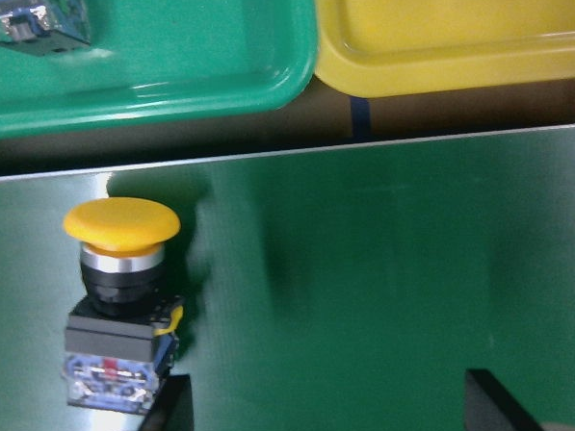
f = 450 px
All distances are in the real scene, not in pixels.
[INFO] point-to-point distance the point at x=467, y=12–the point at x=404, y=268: 5.5 inches.
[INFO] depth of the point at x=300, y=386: 7.6 inches.
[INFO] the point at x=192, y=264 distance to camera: 7.2 inches.
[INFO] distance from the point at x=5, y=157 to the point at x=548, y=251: 10.8 inches.
